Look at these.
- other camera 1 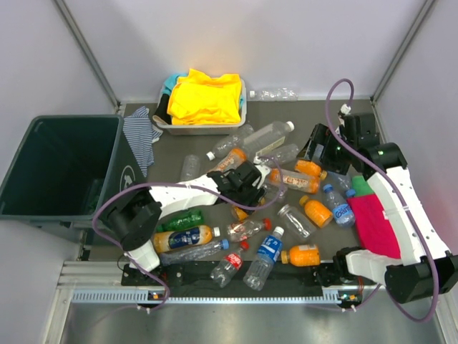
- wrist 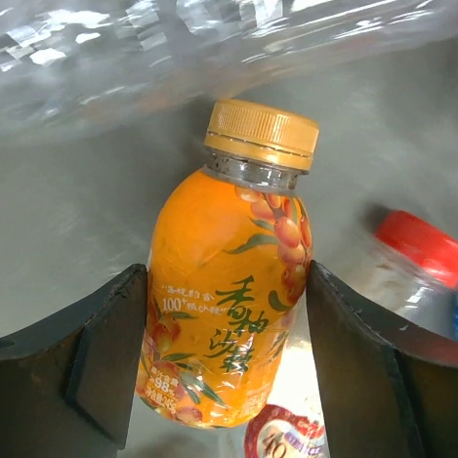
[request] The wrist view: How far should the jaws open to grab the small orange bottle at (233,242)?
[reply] Roughly 5.5 centimeters.
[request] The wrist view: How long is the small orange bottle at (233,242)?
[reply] Roughly 11.2 centimeters.
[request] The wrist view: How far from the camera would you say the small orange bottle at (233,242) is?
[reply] Roughly 12.0 centimeters.
